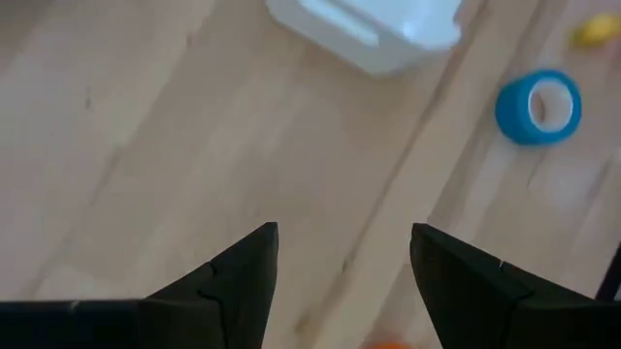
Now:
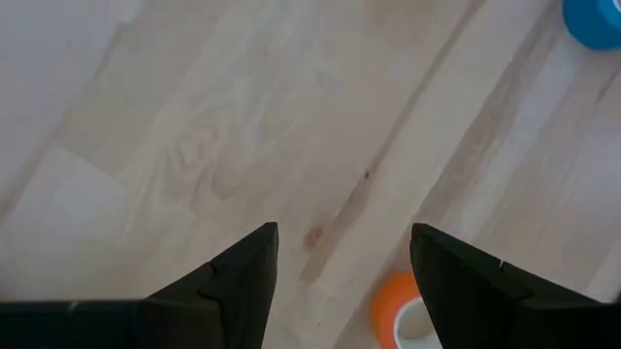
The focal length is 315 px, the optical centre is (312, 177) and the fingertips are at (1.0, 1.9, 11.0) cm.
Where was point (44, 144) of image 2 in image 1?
[47, 262]
